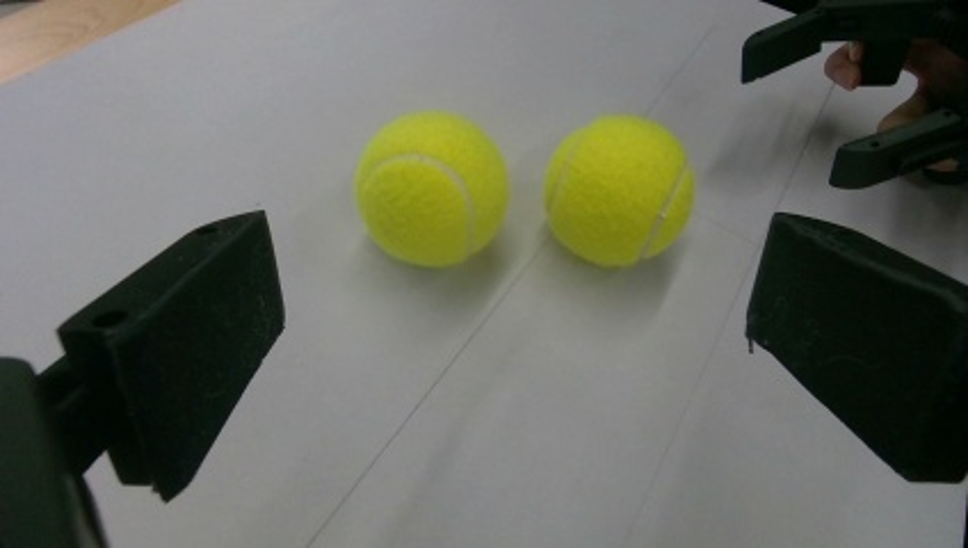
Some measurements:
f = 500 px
the tennis ball near x=432, y=174, width
Answer:
roughly 0.063 metres
Report the depth value at the tennis ball near x=432, y=174.
Answer:
roughly 0.188 metres
